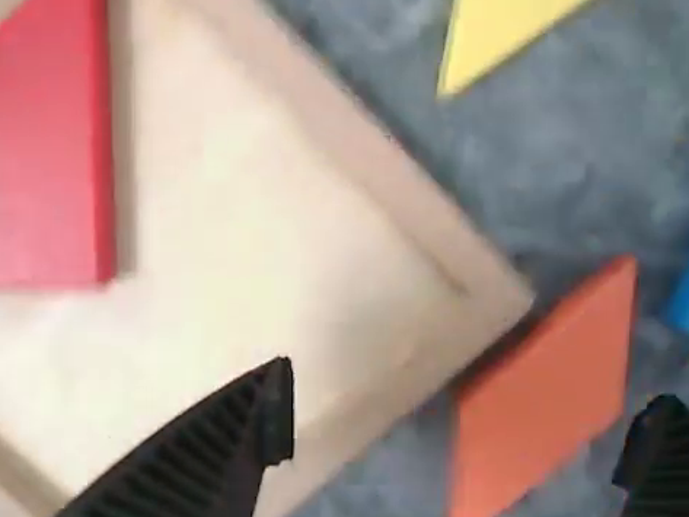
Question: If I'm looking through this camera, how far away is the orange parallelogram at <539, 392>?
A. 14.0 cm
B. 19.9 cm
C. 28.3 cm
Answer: A

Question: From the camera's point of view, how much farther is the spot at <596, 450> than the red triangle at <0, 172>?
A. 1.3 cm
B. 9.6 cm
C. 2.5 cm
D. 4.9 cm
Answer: C

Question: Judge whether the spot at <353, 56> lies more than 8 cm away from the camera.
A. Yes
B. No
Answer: A

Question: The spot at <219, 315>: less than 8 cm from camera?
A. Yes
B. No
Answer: B

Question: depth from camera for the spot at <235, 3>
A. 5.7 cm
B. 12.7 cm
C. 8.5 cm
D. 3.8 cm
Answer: B

